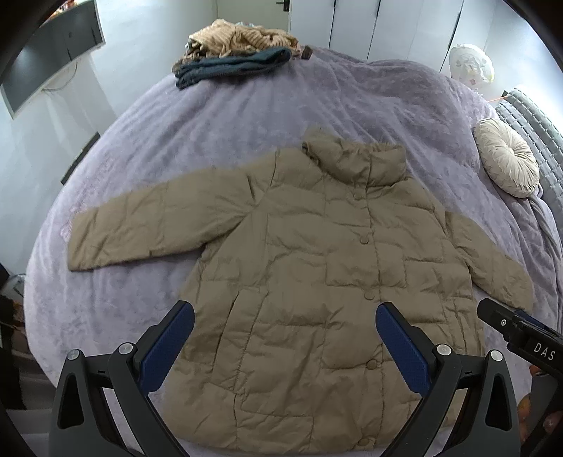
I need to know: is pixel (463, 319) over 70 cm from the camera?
No
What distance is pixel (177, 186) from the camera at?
37.8 cm
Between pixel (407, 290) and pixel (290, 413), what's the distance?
26.3 cm
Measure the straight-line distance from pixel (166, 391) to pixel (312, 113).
72.5 cm
